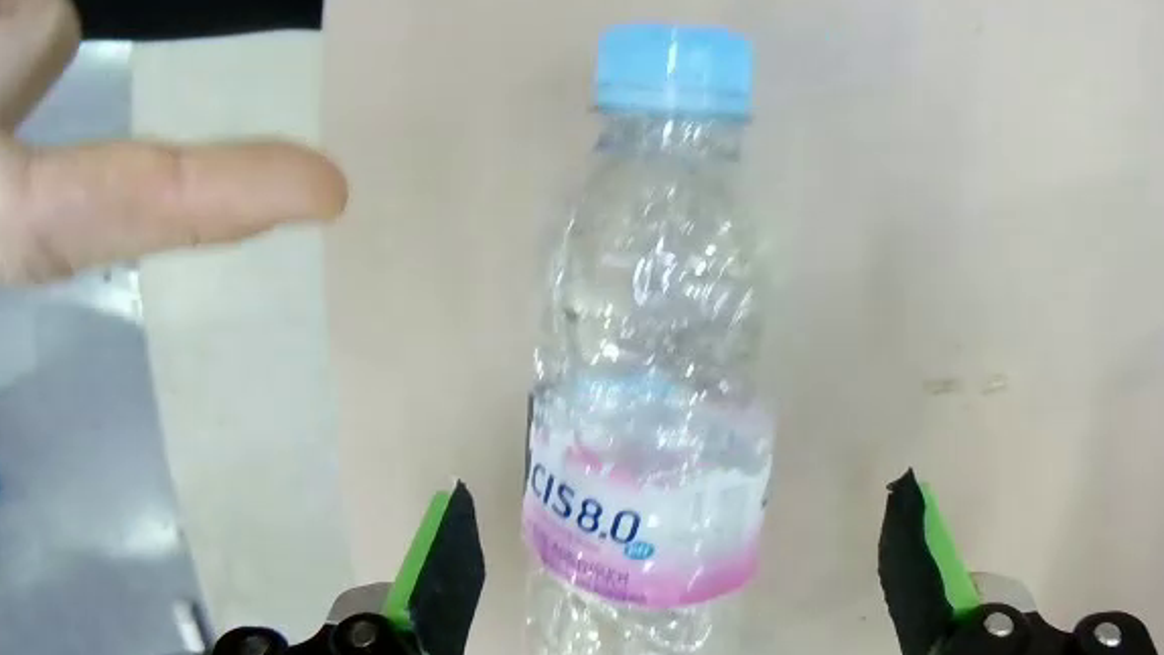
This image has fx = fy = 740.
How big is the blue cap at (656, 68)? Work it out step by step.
True size ≈ 3.0 cm
Opposite edges: (597, 66), (751, 73)
Size in pixels = √((751 − 597)² + (73 − 66)²) = 154 px
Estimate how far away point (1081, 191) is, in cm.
15.5
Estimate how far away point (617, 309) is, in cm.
13.5
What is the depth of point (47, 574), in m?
1.269
